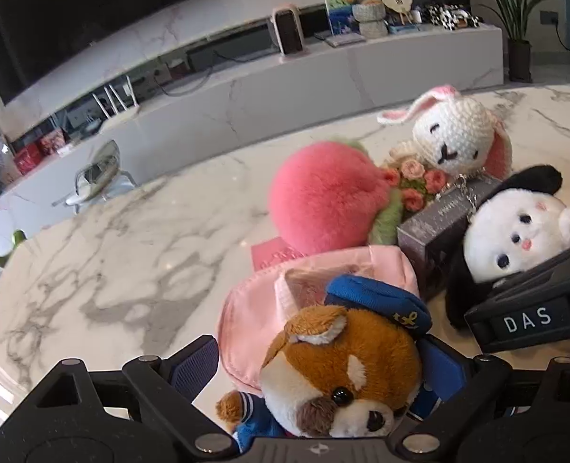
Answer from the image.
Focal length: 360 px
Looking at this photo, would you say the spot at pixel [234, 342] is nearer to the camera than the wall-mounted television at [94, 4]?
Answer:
Yes.
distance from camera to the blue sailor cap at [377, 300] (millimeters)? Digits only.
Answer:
128
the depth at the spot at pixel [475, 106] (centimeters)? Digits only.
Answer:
20.8
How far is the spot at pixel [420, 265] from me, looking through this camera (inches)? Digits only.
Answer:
8.0
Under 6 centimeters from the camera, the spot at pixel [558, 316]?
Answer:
No.
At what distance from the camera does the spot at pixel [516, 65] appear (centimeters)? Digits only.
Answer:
138.8
